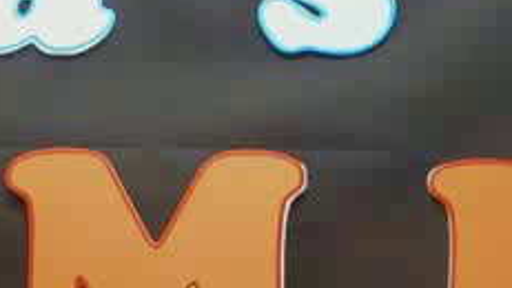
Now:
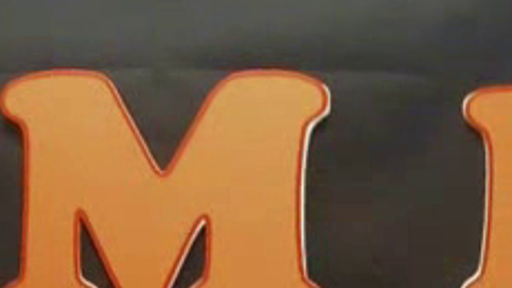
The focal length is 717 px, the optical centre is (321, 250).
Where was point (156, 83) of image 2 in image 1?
[148, 160]
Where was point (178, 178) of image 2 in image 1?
[169, 248]
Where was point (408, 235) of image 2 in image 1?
out of view
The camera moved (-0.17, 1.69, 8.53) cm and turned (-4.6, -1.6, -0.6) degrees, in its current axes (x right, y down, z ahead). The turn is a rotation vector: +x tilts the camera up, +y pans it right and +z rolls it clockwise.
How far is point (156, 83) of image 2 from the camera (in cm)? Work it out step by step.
In image 1: (148, 160)
Lens distortion: too large to triangulate
Depth by eye: about 79.2 cm
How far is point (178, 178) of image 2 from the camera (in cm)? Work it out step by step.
In image 1: (169, 248)
Lens distortion: too large to triangulate
Depth by eye: about 79.3 cm
